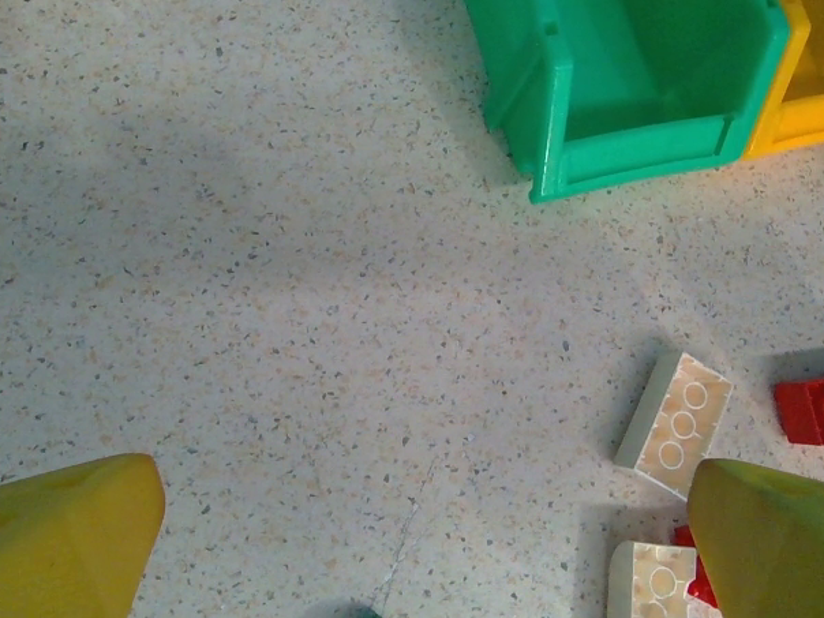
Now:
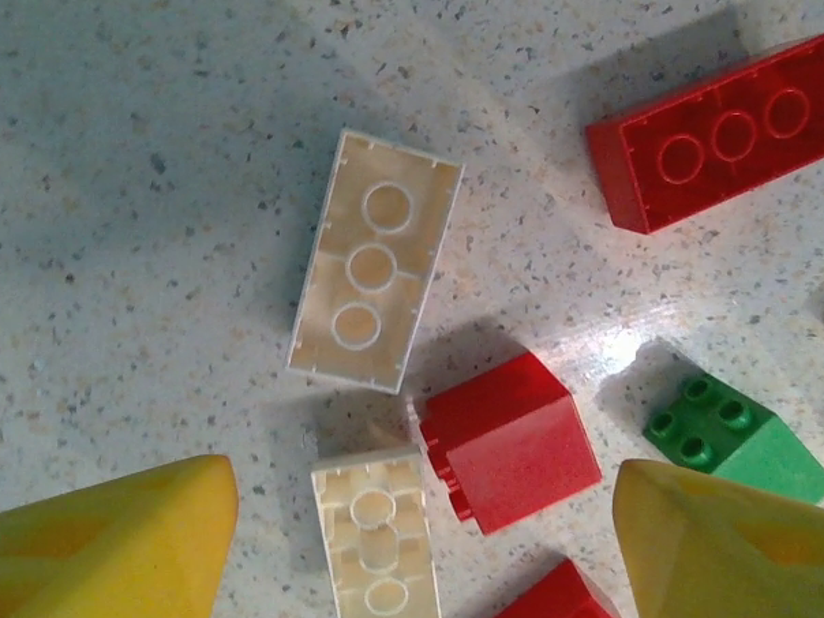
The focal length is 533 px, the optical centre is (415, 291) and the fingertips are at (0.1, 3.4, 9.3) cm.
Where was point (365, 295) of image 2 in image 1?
[678, 438]
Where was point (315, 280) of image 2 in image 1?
[657, 423]
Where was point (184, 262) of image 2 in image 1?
[563, 401]
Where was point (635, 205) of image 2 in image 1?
[811, 428]
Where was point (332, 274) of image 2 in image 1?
[663, 423]
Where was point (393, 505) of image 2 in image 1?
[674, 584]
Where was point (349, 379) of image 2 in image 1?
[665, 485]
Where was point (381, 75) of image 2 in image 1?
[676, 333]
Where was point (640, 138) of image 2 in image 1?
[814, 394]
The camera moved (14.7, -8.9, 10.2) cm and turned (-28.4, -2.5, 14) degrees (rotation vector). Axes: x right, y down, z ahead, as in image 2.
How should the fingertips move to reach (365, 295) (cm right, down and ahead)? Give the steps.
Match in image 1: (678, 438)
Lens distortion: small
Without the rotation = (678, 438) rotated by (28.4, 2.5, -14) degrees = (709, 96)
Shift in x = 709 − 365 = 344 px
Pixels from centre = 709 − 415 = 294 px
Depth = (focal length × move right − pixels from centre × move ahead) ÷ shift = (533 × 14.7 − 294 × 10.2) ÷ 344 = (7835.1 − 2998.8) ÷ 344 = 4836.3 ÷ 344 = 14.1 cm
Right of the camera = (x − centre x) × depth ÷ focal length = (365 − 415) × 14.1 ÷ 533 = -1.3 cm
Down from the camera = (y − centre y) × depth ÷ focal length = (295 − 291) × 14.1 ÷ 533 = 0.1 cm
Offset = (right, down, depth) − fingertips = (-1.3, 0.1, 14.1) − (0.1, 3.4, 9.3) = (-1.4, -3.3, 4.8) cm
If I closed now, would that point be between the fingertips? no
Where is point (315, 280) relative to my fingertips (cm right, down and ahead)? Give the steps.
Match in image 1: (657, 423)
Lens distortion: small
Without the rotation = (657, 423) rotated by (28.4, 2.5, -14) degrees = (686, 86)
Shift in x = 686 − 315 = 371 px
Pixels from centre = 686 − 415 = 271 px
Depth = (focal length × move right − pixels from centre × move ahead) ÷ shift = (533 × 14.7 − 271 × 10.2) ÷ 371 = (7835.1 − 2764.2) ÷ 371 = 5070.9 ÷ 371 = 13.7 cm
Right of the camera = (x − centre x) × depth ÷ focal length = (315 − 415) × 13.7 ÷ 533 = -2.6 cm
Down from the camera = (y − centre y) × depth ÷ focal length = (280 − 291) × 13.7 ÷ 533 = -0.3 cm
Offset = (right, down, depth) − fingertips = (-2.6, -0.3, 13.7) − (0.1, 3.4, 9.3) = (-2.7, -3.7, 4.4) cm
If I closed now, would that point be between the fingertips? no
